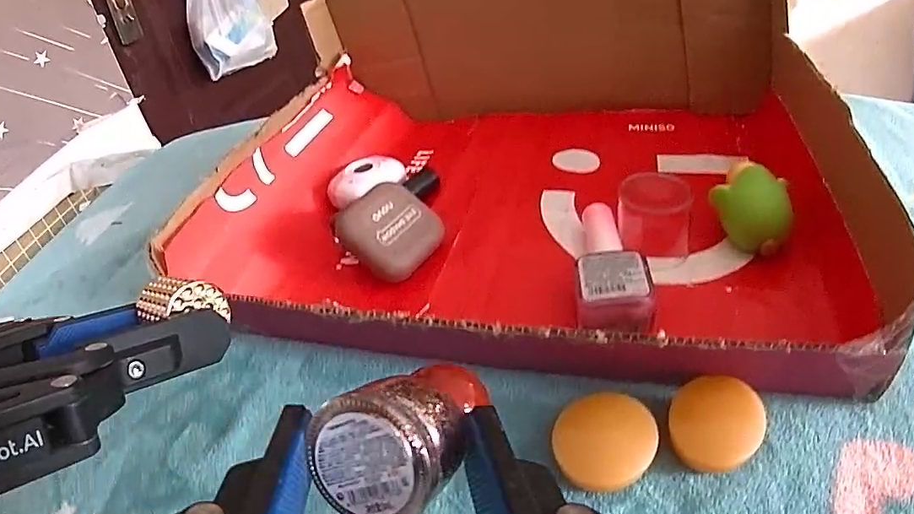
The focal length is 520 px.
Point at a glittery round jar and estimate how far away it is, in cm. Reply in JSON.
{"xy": [383, 447], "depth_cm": 10.0}
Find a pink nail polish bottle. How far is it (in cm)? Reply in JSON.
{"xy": [618, 299], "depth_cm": 19.8}
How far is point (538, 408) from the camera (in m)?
0.199
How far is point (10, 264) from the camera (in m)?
0.648
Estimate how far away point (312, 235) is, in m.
0.333
